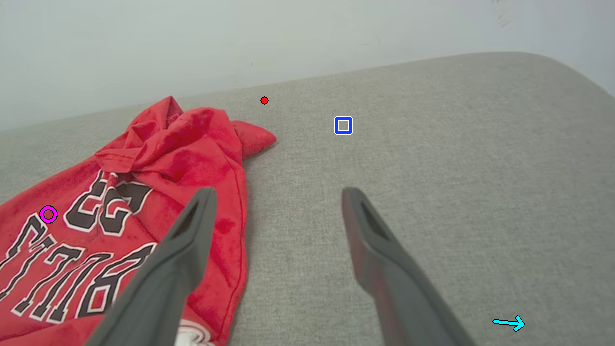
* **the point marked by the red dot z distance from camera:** 15.8 inches
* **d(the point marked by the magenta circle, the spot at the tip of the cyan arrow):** 14.6 inches
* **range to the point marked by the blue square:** 13.1 inches
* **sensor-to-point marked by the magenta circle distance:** 10.4 inches
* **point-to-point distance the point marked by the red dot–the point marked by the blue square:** 4.8 inches
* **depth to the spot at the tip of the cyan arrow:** 7.5 inches
